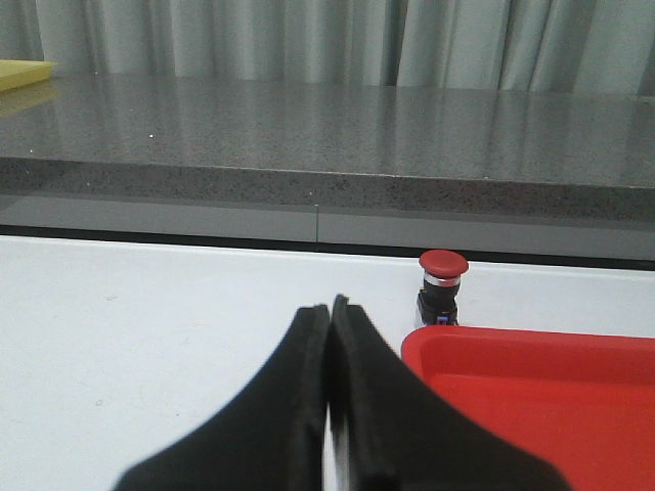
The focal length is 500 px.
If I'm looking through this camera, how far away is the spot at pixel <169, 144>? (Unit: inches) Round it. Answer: Roughly 24 inches.
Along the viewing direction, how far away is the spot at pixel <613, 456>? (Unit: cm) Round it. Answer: Roughly 32 centimeters.
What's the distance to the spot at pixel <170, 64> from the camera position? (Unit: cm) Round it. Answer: Roughly 113 centimeters.
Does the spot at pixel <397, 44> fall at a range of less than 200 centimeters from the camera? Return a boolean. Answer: True
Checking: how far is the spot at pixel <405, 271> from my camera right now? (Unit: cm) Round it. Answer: Roughly 54 centimeters.
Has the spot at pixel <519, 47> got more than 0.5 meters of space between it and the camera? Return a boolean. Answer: True
